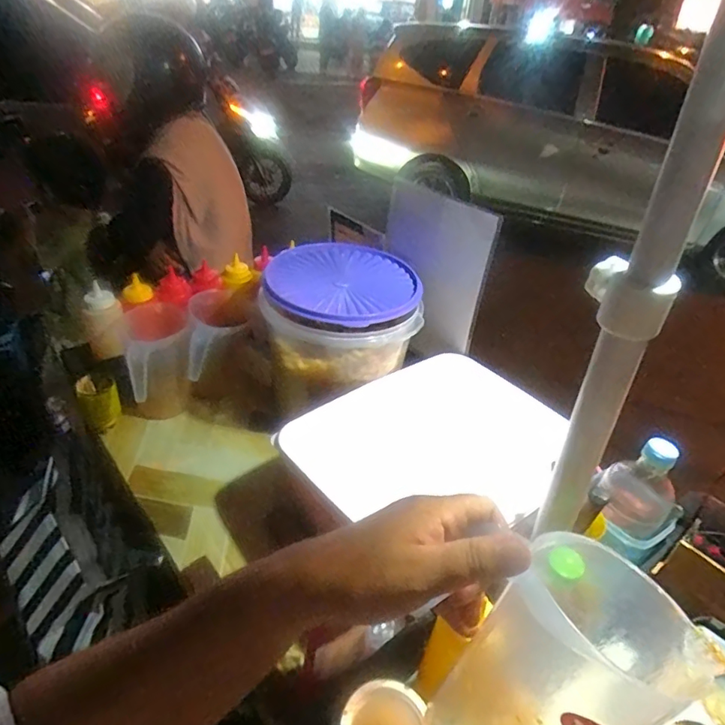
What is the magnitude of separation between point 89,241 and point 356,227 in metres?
0.853

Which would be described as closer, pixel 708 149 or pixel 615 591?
pixel 708 149

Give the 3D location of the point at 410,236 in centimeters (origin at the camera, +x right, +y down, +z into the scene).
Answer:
(7.9, -20.8, 84.8)

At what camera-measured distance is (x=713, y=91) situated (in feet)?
0.905

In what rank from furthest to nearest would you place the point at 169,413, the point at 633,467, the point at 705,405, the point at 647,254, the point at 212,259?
the point at 705,405, the point at 212,259, the point at 169,413, the point at 633,467, the point at 647,254

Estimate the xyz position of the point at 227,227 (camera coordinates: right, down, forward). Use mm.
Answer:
(-317, -315, 1202)

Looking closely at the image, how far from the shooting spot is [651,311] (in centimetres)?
34.3

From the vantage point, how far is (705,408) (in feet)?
7.287

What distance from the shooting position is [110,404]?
0.809 meters

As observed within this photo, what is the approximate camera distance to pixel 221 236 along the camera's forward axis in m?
1.214

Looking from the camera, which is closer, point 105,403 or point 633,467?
point 633,467

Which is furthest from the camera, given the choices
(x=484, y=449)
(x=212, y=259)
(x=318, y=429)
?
(x=212, y=259)

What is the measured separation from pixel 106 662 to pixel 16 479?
1.152m

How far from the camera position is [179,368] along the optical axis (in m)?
0.804

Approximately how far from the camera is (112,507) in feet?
2.860

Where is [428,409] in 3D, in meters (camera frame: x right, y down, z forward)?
(0.101, 0.071, 0.781)

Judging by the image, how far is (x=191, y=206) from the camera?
112.8 cm

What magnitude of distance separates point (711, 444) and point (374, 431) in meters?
1.979

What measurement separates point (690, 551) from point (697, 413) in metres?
2.040

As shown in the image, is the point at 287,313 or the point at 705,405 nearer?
the point at 287,313

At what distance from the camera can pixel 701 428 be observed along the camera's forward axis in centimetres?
216.3

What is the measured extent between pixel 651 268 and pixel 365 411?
0.471 metres

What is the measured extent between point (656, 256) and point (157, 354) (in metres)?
0.670
